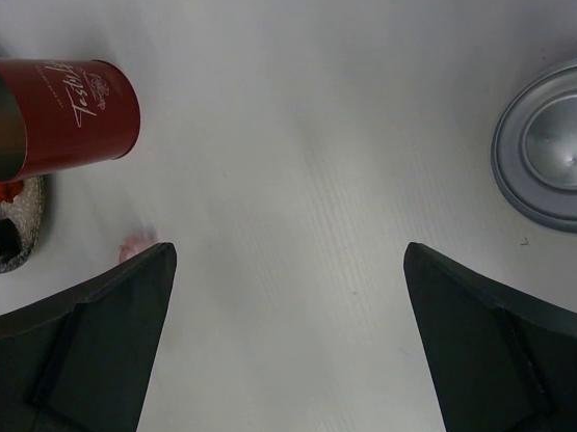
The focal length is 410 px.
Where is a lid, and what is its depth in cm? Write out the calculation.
Pixel: (570, 144)
Edges: (556, 68), (556, 228)
Apparent span = 228 - 68 = 160 px
True span ~ 8.4 cm
Distance = focal length * true span / apparent span = 410 * 8.4 / 160 = 21.5 cm
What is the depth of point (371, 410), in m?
0.322
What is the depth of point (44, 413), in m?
0.073
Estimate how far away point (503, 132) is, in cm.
21.7
